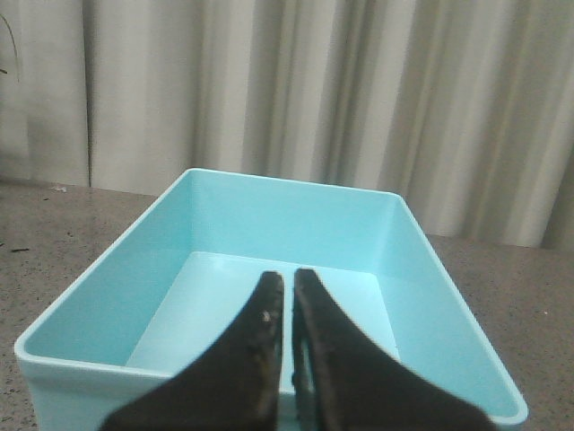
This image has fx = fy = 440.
Looking through the camera, the point at (451,277) is about 56.5 centimeters away.
The point at (273,339) lies at roughly 7.7 centimeters from the camera.
The point at (395,296) has a depth from the camera of 43.1 centimeters.
The point at (423,286) appears at a camera distance of 36.2 centimeters.
From the look of it, the point at (330,182) is 69.6 centimeters from the camera.
The camera is separated from the point at (491,126) by 63.3 centimeters.
